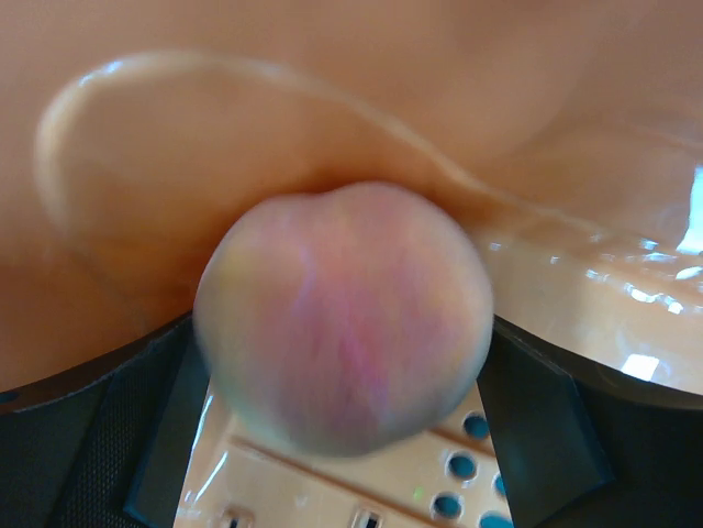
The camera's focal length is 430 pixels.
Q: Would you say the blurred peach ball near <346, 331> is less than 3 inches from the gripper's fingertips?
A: Yep.
